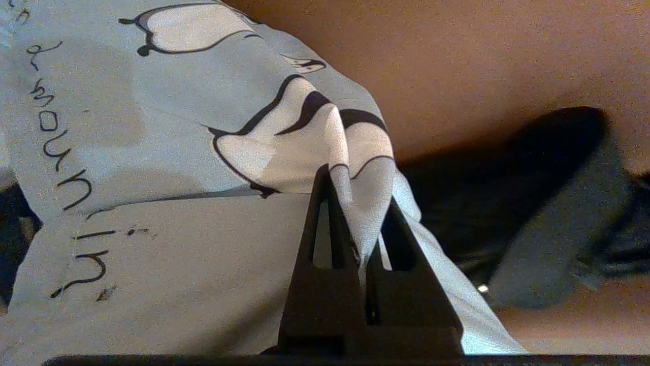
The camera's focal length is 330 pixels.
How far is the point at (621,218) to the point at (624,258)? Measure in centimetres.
5.5 cm
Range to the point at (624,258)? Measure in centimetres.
39.9 cm
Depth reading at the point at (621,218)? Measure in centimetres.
38.4 cm
